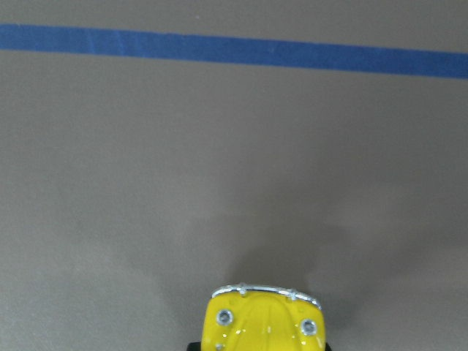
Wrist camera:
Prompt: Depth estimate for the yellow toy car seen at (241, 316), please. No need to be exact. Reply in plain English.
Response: The yellow toy car seen at (241, 316) is at a depth of 0.13 m.

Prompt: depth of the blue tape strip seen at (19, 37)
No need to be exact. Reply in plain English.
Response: The estimated depth of the blue tape strip seen at (19, 37) from the camera is 0.13 m.

